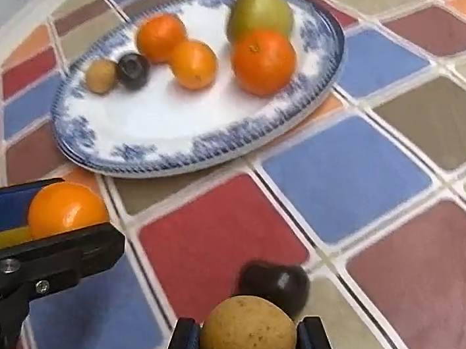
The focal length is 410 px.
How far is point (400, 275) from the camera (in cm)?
17.0
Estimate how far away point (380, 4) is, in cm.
29.4
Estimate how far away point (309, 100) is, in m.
0.219
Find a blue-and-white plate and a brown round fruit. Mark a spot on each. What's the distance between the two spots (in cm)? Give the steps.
Blue-and-white plate: at (163, 128), depth ≈ 24.8 cm
Brown round fruit: at (247, 342), depth ≈ 10.0 cm
Offset in the image plane ≈ 10.4 cm
Depth offset = 24.8 - 10.0 = 14.8 cm
Total distance = √(offset in the image plane² + depth offset²) = √(10.4² + 14.8²) = 18.1 cm
